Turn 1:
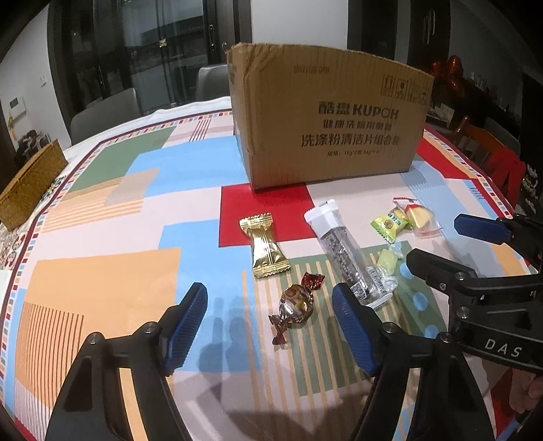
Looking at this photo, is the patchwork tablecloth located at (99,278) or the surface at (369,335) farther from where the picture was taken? The patchwork tablecloth located at (99,278).
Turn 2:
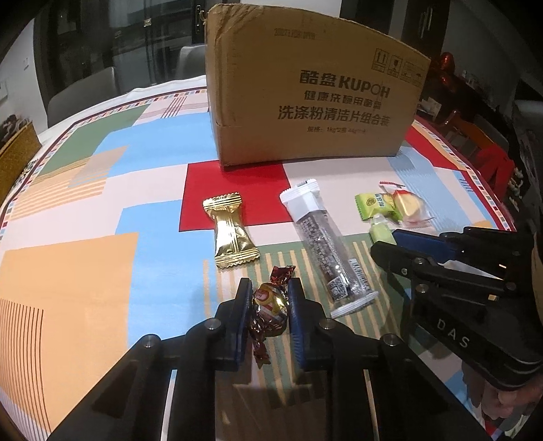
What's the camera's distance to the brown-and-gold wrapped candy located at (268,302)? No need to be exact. 10 centimeters.
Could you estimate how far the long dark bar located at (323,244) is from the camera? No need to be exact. 14 centimeters.
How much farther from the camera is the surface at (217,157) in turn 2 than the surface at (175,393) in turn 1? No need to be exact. 12 centimeters.
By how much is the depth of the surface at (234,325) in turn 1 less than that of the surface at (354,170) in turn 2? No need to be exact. 8 centimeters.
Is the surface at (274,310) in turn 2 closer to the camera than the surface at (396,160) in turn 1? Yes.
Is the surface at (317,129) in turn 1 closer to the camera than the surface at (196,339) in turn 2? No.
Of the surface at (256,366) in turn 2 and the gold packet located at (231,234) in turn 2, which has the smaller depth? The surface at (256,366) in turn 2.
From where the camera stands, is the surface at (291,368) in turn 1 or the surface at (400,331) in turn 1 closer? The surface at (400,331) in turn 1.
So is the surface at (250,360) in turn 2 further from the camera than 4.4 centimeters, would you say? Yes.
